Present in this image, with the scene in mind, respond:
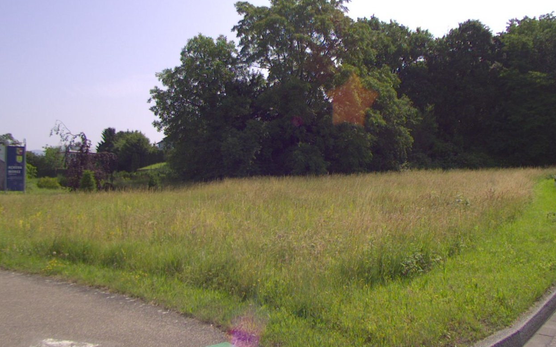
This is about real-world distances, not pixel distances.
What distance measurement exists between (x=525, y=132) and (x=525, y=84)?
21.8 feet

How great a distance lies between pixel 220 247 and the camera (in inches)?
260

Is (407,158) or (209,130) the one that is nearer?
(209,130)

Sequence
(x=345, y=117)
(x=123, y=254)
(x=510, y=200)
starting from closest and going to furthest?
(x=123, y=254) < (x=510, y=200) < (x=345, y=117)

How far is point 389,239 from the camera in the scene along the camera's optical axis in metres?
7.48

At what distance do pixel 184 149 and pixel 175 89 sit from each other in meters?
7.11

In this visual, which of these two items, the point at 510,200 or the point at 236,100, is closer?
the point at 510,200

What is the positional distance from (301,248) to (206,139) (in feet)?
132

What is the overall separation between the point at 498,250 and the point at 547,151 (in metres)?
65.4

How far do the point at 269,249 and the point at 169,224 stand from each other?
3.07 m

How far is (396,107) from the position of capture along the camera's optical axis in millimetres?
51470

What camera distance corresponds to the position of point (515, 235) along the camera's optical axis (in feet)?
33.1

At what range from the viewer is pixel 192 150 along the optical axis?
4659cm

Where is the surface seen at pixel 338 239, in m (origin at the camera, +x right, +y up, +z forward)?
(0.98, -1.03, 7.28)

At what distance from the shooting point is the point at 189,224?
8184 millimetres

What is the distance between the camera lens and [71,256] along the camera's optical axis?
25.0 ft

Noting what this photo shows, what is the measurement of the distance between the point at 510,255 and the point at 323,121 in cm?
3588

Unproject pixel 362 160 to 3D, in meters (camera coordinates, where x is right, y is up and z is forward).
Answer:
(8.29, 1.21, 44.16)

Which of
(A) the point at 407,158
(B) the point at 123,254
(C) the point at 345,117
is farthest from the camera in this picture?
(A) the point at 407,158

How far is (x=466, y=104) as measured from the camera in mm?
66395

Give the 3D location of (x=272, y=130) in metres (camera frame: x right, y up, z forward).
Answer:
(-0.53, 3.95, 42.69)

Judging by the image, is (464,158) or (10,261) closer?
(10,261)

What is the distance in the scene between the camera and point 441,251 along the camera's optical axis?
7673 millimetres
